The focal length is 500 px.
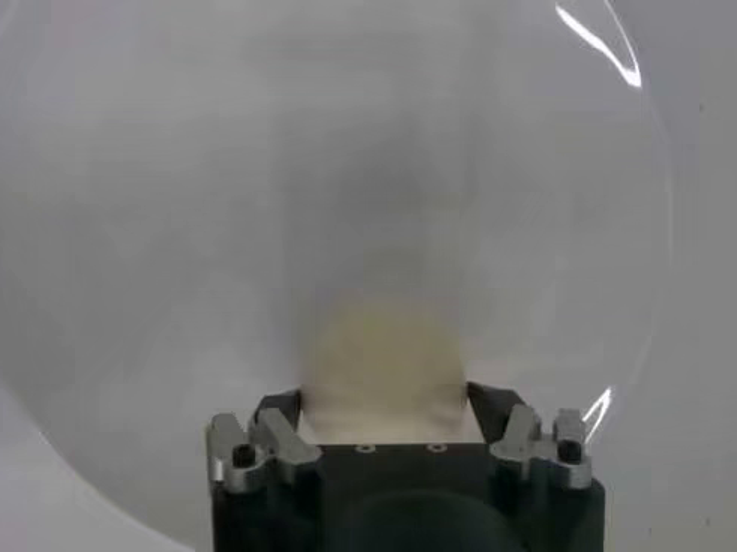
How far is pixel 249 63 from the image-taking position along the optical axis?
21.7 centimetres

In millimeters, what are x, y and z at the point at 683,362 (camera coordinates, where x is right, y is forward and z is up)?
(186, 289, -51)

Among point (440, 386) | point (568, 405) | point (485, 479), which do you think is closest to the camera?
point (485, 479)

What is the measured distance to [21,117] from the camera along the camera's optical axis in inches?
7.35

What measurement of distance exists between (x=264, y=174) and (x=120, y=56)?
73mm

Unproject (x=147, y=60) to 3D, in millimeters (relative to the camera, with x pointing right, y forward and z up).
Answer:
(-91, 204, 89)

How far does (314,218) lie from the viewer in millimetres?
231

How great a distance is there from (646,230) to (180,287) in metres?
0.229

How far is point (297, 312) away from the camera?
0.760ft

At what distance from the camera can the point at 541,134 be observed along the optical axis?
248mm

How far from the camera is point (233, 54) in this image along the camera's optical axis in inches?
8.45

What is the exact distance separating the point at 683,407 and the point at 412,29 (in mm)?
263

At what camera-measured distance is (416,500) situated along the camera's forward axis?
0.133 metres

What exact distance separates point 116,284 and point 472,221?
166 mm

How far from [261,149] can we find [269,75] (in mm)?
32

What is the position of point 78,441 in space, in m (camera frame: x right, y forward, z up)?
(-0.120, 0.202, -0.069)

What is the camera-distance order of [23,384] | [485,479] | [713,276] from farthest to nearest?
[713,276] → [23,384] → [485,479]

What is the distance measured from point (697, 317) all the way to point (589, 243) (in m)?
0.095

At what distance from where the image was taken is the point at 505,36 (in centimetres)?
23.7

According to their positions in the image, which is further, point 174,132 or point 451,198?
point 451,198

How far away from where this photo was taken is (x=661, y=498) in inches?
11.62

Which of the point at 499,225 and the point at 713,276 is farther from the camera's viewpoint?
the point at 713,276

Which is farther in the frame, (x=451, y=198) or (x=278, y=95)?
(x=451, y=198)
